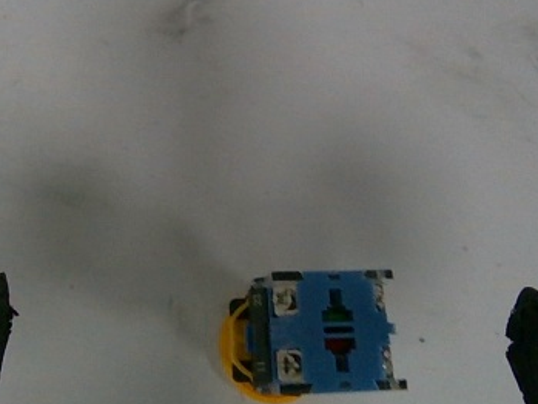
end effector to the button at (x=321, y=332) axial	0.031 m
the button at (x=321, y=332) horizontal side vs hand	right
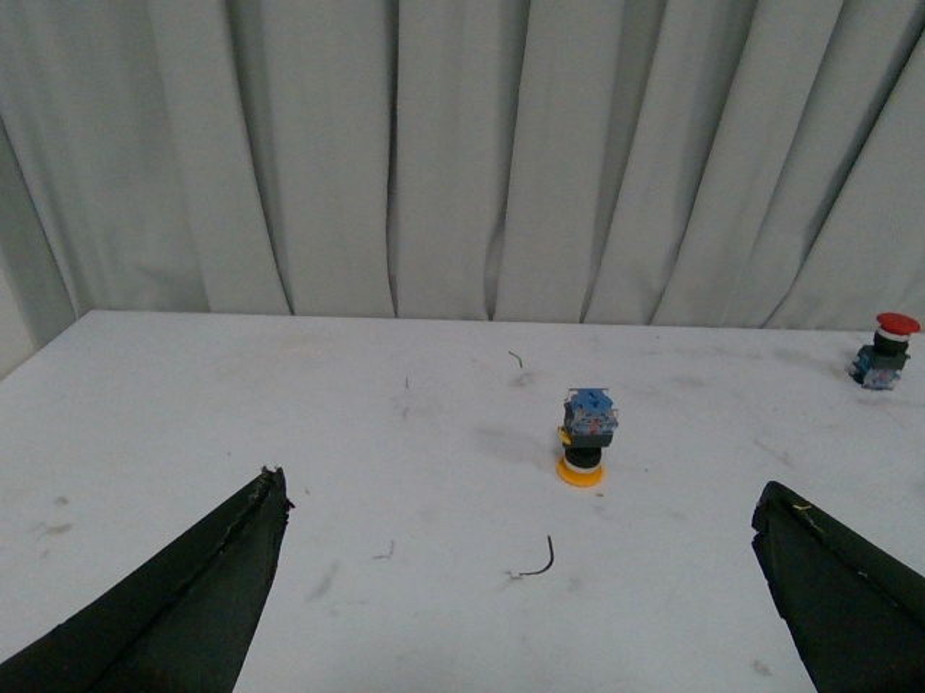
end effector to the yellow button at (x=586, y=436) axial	0.273 m
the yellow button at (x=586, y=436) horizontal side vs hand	right
